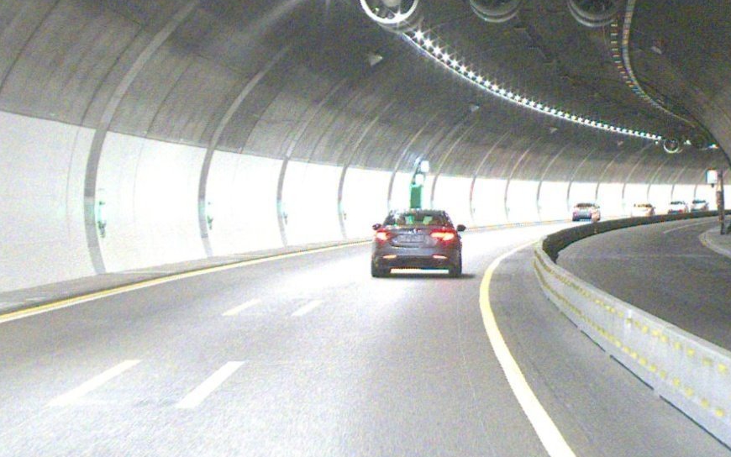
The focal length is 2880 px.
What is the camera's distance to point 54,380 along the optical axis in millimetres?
23700

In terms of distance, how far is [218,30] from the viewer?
208 ft

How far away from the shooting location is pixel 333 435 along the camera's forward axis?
18448 mm

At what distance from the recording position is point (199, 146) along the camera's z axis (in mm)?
72702

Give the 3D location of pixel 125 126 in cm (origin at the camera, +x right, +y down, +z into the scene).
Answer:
(-494, -209, 5939)

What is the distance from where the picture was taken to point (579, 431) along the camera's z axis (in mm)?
18886

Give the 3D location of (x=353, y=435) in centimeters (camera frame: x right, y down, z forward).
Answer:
(-8, 132, 1851)

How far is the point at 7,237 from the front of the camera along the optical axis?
4691 cm

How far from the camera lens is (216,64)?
222 feet

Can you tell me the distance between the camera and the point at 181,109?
6706 cm

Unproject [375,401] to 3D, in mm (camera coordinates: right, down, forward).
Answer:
(74, 1285, 21550)

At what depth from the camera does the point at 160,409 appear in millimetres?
20487

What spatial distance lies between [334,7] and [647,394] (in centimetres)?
5431
